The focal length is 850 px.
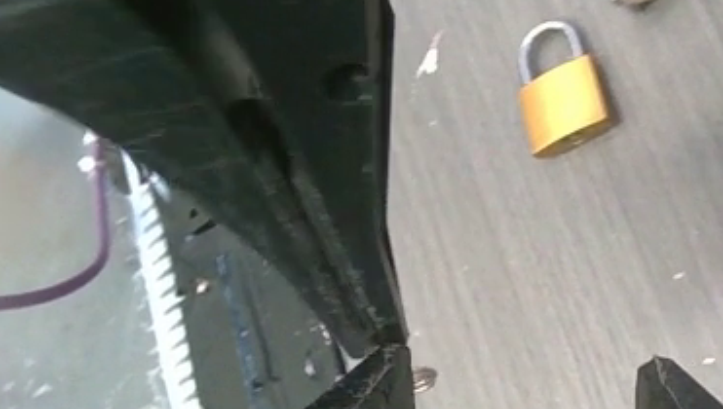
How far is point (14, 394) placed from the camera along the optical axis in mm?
617

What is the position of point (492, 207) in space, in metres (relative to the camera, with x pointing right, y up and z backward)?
(0.059, -0.001, -0.375)

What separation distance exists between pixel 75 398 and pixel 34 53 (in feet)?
1.629

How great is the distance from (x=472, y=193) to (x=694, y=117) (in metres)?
0.108

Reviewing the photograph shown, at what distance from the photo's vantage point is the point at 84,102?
0.126 meters

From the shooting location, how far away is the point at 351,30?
12.5cm

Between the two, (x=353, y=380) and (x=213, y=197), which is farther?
(x=213, y=197)

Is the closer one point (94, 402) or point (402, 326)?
point (402, 326)

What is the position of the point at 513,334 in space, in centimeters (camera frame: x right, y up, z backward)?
(6.5, -5.6, -35.6)

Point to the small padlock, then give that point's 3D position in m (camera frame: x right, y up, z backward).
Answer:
[564, 96], at (0.083, 0.045, -0.343)

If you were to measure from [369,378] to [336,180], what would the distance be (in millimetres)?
40

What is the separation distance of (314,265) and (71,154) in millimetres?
485

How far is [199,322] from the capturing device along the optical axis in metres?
0.496

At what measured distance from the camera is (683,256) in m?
0.308

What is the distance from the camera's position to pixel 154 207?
540 mm

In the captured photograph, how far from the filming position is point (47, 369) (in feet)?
1.950

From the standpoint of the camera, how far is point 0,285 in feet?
2.143

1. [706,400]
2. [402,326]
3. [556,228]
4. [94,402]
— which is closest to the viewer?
[706,400]
